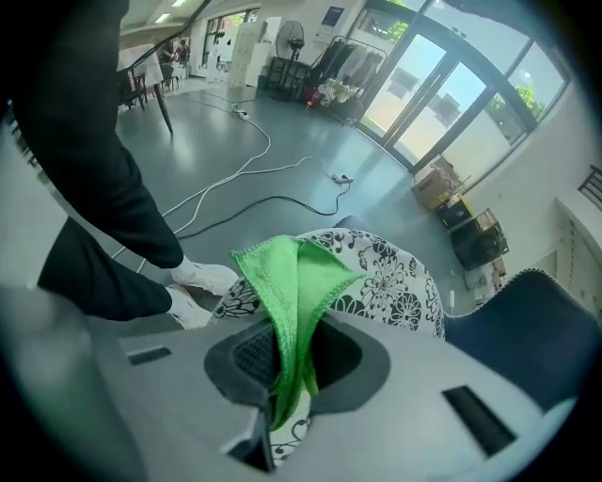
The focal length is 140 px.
Input: Any idea how far the seat at pixel (386, 279) is from pixel (395, 256) (cm)? Digits only. (Use "None" if it's out of view.)
Output: 4.3
